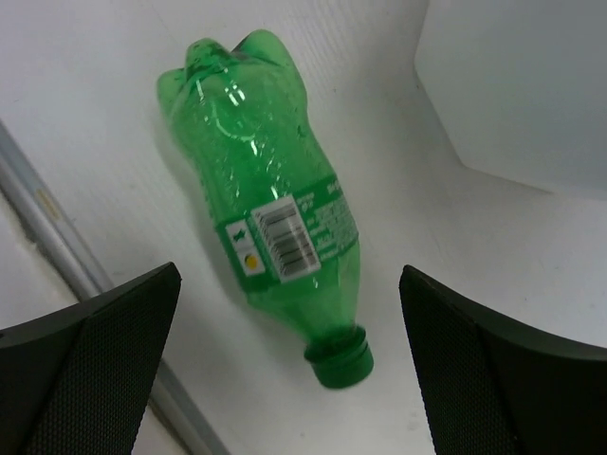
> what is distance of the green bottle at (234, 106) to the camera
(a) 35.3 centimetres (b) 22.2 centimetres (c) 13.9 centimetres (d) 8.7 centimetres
c
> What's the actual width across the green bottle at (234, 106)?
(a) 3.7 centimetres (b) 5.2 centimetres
b
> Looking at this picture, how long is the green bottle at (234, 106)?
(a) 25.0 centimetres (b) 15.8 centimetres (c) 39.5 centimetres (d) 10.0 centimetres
b
